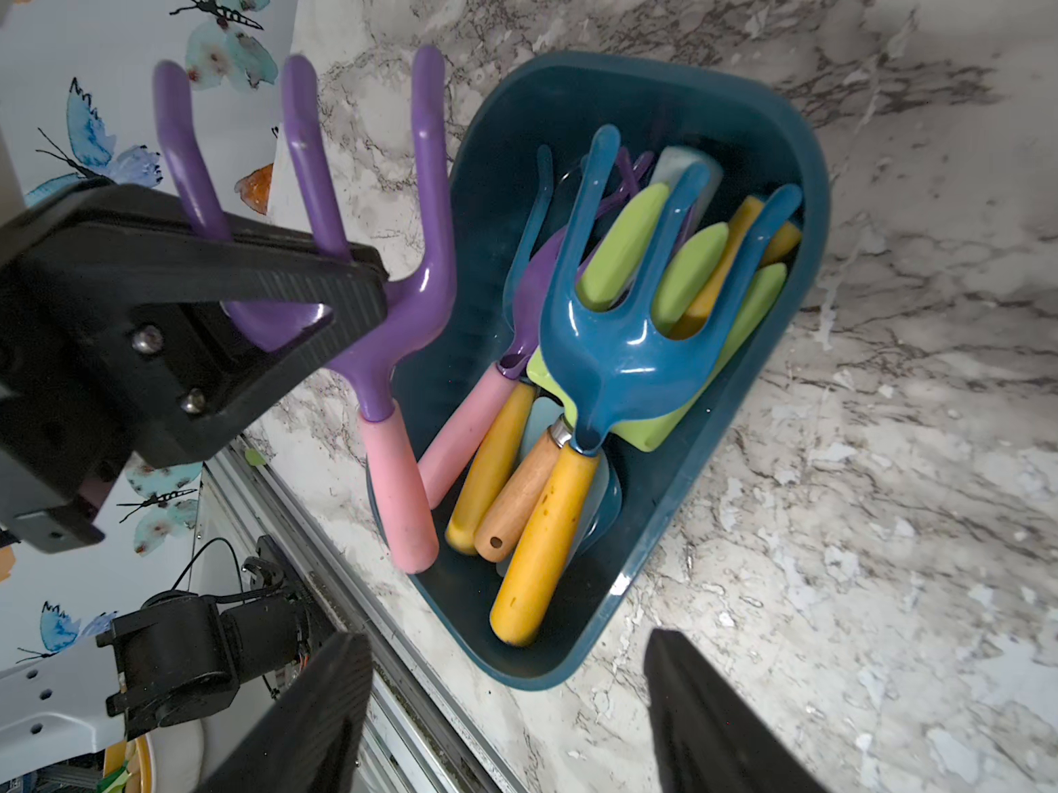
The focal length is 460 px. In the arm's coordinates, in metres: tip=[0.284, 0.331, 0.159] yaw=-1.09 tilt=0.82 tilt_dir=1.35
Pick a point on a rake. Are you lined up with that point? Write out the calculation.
Rake: at (401, 315)
Going straight down, the gripper lands at: (712, 531)
Gap right in the image ≈ -0.042 m
Gap up in the image ≈ 0.074 m
Image right, in the arm's axes = (cos(yaw), sin(yaw)) = (cos(-1.09), sin(-1.09)) = (0.462, -0.887)
Image up, in the arm's axes = (-sin(yaw), cos(yaw)) = (0.887, 0.462)
Move = gap right × image right + gap up × image up = -0.042 × (0.462, -0.887) + 0.074 × (0.887, 0.462) = (0.046, 0.071) m
New position = tip + move = (0.284, 0.331) + (0.046, 0.071) = (0.330, 0.402) m
Length of the move = √(0.046² + 0.071²) = 0.085 m
Lined up (within 0.02 m)? 0.085 ≥ 0.02, so no
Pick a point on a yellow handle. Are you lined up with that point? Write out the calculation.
Yellow handle: at (547, 549)
Going straight down, the gripper lands at: (712, 531)
Gap right in the image ≈ -0.056 m
Gap up in the image ≈ -0.007 m
Image right, in the arm's axes = (cos(yaw), sin(yaw)) = (cos(-1.09), sin(-1.09)) = (0.462, -0.887)
Image up, in the arm's axes = (-sin(yaw), cos(yaw)) = (0.887, 0.462)
Move = gap right × image right + gap up × image up = -0.056 × (0.462, -0.887) + (-0.007) × (0.887, 0.462) = (-0.032, 0.046) m
New position = tip + move = (0.284, 0.331) + (-0.032, 0.046) = (0.252, 0.377) m
Length of the move = √((-0.032)² + 0.046²) = 0.056 m
Lined up (within 0.02 m)? 0.056 ≥ 0.02, so no
